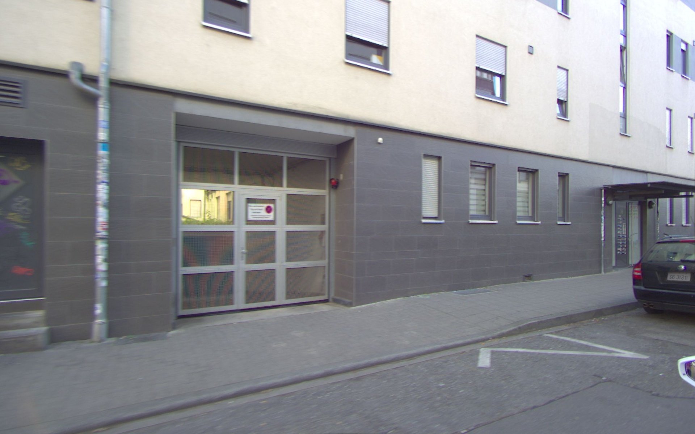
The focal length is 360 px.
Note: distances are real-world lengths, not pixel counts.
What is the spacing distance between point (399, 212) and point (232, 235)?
10.7ft

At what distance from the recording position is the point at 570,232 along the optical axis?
1038 cm

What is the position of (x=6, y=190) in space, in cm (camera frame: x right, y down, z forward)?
(-437, -35, 453)

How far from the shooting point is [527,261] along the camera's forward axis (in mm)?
9353

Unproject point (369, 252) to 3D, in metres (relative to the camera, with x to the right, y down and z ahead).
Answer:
(0.38, 0.61, 6.92)

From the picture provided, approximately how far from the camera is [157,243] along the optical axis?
16.7 ft

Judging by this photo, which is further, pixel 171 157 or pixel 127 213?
pixel 171 157

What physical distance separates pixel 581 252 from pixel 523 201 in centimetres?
278

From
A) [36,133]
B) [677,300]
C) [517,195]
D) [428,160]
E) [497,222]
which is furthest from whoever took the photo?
[517,195]

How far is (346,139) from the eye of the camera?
698 centimetres

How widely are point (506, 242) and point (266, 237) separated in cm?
716

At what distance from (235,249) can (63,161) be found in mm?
2765

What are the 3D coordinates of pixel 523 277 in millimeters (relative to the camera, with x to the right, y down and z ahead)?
(4479, 1428, 9181)

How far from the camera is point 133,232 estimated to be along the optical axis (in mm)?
4947

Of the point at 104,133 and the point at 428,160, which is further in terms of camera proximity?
the point at 428,160

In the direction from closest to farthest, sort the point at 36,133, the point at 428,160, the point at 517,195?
the point at 36,133, the point at 428,160, the point at 517,195

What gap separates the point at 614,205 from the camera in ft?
39.3

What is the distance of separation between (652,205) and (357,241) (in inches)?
491

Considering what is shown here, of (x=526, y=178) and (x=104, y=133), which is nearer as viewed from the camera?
(x=104, y=133)

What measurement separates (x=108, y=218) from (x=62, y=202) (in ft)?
1.72

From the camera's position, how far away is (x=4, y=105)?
427 cm

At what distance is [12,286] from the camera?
179 inches

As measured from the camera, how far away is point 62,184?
4587mm
